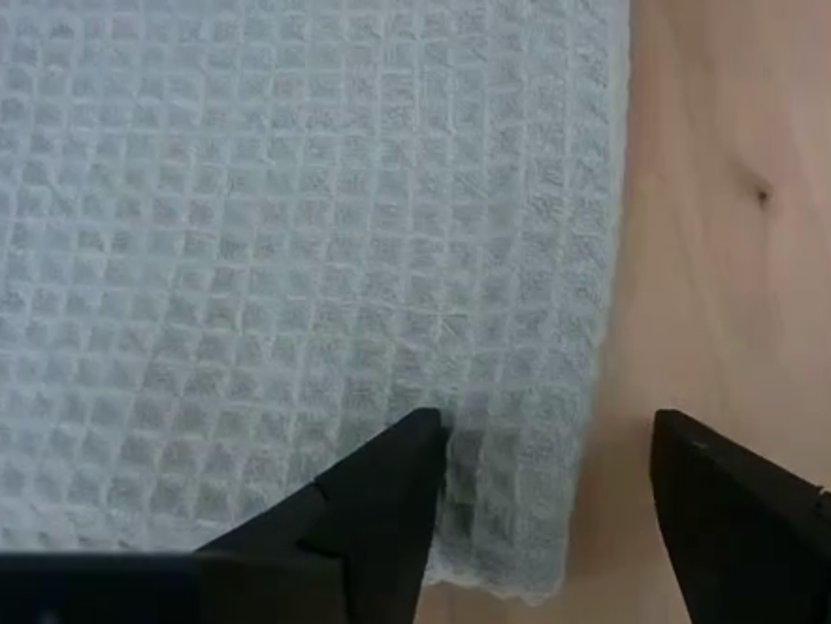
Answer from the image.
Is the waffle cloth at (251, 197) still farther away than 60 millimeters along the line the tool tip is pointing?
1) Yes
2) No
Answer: 2)
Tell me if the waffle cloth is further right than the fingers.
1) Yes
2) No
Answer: 2)
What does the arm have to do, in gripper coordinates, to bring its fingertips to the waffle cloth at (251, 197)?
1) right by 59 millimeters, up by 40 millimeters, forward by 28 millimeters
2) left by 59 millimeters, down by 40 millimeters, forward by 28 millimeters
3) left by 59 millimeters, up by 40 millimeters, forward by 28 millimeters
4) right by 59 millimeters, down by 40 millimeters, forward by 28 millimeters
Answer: 3)
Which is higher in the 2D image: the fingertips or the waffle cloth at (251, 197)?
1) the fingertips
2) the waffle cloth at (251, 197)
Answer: 2)
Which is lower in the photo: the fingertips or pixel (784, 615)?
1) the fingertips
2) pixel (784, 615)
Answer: 2)
